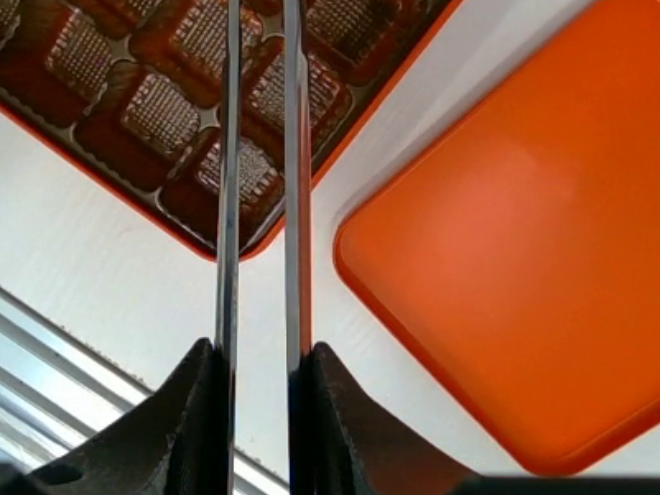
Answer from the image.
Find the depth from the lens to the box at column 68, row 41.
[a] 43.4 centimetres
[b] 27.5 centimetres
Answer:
[b] 27.5 centimetres
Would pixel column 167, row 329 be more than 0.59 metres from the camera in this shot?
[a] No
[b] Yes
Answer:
[a] No
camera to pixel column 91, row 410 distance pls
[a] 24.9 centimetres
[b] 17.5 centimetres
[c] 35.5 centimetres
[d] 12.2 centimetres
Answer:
[c] 35.5 centimetres
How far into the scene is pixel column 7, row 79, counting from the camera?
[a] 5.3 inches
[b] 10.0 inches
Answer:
[b] 10.0 inches
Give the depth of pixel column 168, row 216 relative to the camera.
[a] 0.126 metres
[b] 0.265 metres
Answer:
[b] 0.265 metres
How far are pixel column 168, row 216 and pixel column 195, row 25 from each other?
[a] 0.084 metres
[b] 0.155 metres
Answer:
[a] 0.084 metres
